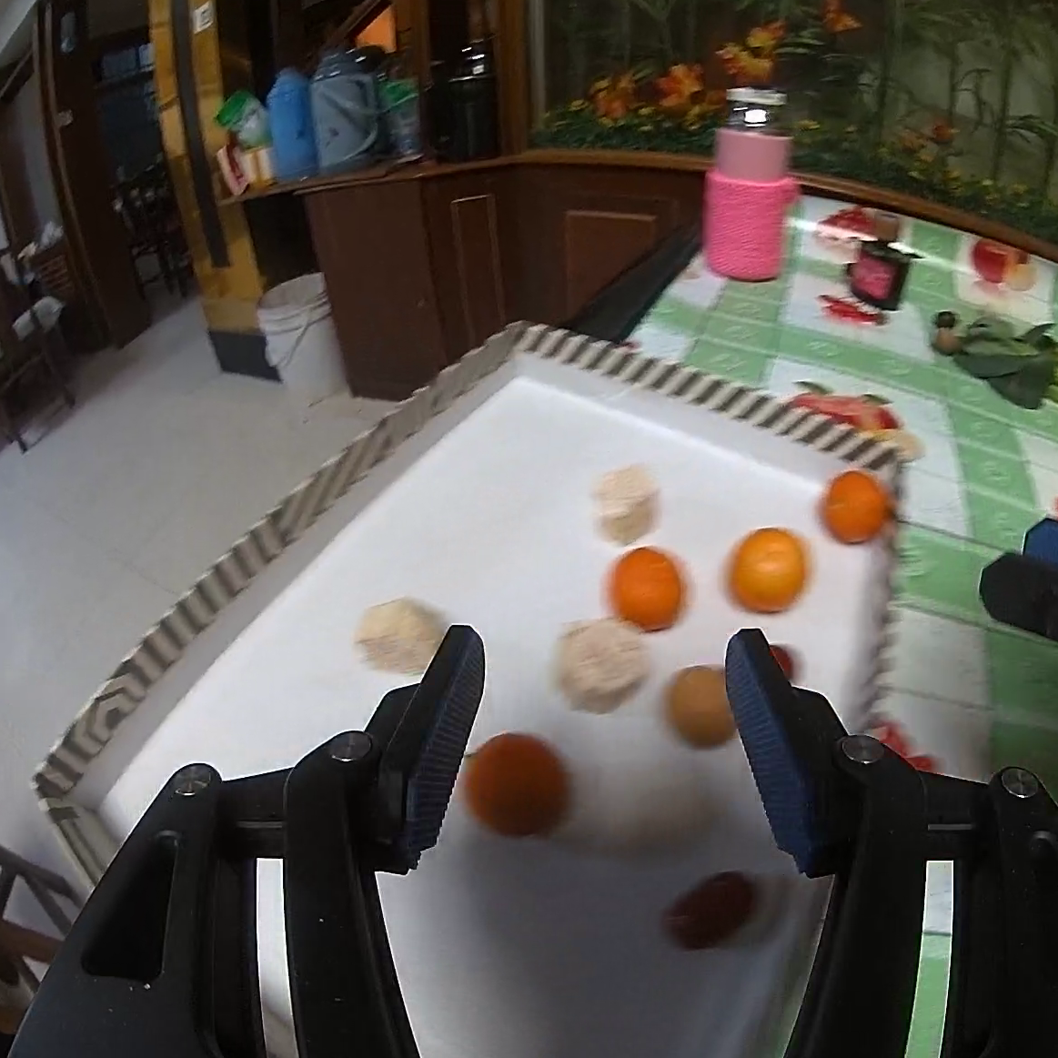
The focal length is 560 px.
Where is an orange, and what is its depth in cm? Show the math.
Position in the image: (649, 589)
Edges: (646, 547), (646, 632)
Size in the image = 632 - 547 = 85 px
Physical size ~ 3.2 cm
Depth = focal length * physical size / size in the image = 560 * 3.2 / 85 = 21.1 cm
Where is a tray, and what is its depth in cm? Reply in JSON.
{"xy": [246, 551], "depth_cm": 17.9}
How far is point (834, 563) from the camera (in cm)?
24.0
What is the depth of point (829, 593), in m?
0.226
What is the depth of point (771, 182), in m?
0.426
